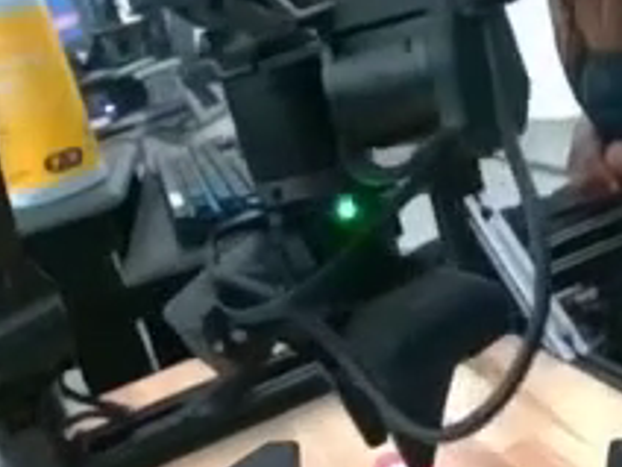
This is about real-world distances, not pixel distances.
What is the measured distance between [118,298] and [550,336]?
0.471 m

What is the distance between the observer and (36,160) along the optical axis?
0.978m

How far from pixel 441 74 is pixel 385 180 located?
68mm

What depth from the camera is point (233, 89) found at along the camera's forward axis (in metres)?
0.419

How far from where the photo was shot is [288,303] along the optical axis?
0.414 m

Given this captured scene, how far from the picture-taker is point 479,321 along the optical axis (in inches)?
15.06

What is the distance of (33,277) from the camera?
0.651m

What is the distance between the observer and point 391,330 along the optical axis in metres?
0.377

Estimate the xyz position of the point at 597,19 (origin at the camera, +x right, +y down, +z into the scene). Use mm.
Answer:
(352, -262, 1169)

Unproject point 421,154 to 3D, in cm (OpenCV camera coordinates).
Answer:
(4.6, -3.2, 39.8)

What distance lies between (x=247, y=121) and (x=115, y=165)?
702mm

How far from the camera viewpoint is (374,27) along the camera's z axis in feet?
1.270

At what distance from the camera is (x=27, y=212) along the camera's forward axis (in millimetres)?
958

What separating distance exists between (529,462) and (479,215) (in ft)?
0.763

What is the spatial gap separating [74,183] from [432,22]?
695mm

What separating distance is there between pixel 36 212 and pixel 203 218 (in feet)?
0.538

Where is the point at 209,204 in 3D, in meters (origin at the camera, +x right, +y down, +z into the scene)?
(-0.105, -0.029, 1.015)

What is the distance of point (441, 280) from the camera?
40.2 centimetres
